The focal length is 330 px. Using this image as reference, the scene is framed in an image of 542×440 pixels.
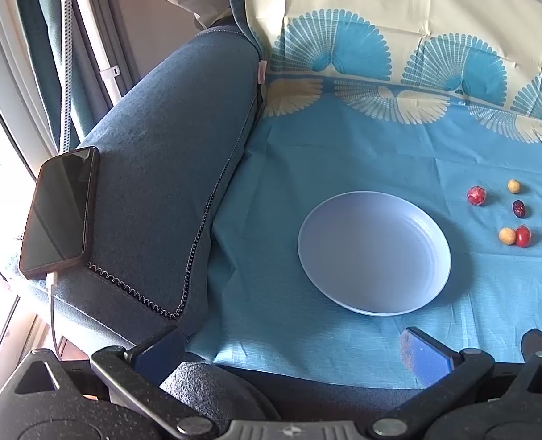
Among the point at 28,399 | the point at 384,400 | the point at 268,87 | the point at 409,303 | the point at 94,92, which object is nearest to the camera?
the point at 28,399

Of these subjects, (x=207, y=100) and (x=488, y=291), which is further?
(x=207, y=100)

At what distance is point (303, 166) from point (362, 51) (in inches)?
13.09

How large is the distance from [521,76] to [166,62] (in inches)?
30.96

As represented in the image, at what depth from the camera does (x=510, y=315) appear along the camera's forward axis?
0.333 meters

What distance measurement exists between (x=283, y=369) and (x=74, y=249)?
233mm

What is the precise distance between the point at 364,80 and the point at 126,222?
0.607 m

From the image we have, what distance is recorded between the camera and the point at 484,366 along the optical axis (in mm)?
74

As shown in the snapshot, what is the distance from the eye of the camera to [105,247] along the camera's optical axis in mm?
279

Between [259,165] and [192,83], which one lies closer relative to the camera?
[192,83]

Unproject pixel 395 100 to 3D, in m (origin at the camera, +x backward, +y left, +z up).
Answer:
(-0.679, -0.274, 0.274)

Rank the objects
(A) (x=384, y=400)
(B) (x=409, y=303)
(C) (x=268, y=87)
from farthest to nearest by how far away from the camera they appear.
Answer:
(C) (x=268, y=87) → (B) (x=409, y=303) → (A) (x=384, y=400)

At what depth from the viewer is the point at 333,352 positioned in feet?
1.100

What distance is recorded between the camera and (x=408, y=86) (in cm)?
67.0

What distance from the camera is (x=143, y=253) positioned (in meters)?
0.308

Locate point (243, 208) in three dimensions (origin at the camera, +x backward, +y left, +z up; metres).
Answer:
(-0.495, 0.041, 0.017)

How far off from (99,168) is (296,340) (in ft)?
0.950

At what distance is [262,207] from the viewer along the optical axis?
49.5 centimetres

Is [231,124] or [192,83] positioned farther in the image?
[231,124]

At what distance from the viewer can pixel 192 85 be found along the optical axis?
1.600 ft

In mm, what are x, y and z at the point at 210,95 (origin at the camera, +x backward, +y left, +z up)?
(-506, 99, 203)

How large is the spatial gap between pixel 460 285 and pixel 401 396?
172 mm

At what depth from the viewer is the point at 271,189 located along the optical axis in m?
0.521
